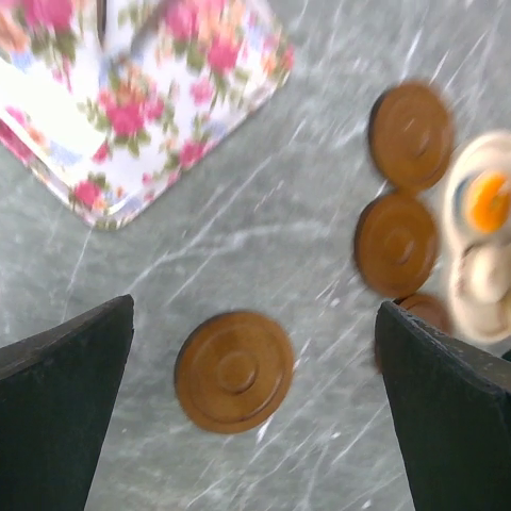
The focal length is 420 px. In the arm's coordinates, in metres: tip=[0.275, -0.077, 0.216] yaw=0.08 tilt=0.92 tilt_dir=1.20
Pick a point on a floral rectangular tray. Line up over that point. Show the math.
Floral rectangular tray: at (106, 135)
Where the gripper would land: (138, 260)
Gap right in the image: about -0.023 m
Gap up in the image: about 0.091 m
Image right, in the arm's axes = (cos(yaw), sin(yaw)) = (cos(0.08), sin(0.08)) = (0.997, 0.080)
Image up, in the arm's axes = (-sin(yaw), cos(yaw)) = (-0.080, 0.997)
Move = gap right * image right + gap up * image up = -0.023 * (0.997, 0.080) + 0.091 * (-0.080, 0.997) = (-0.030, 0.089) m
Target = tip + move = (0.275, -0.077) + (-0.030, 0.089) = (0.245, 0.012) m
Distance to move = sqrt((-0.030)^2 + 0.089^2) = 0.094 m
Lined up to begin with (within 0.02 m)? 0.094 >= 0.02, so no
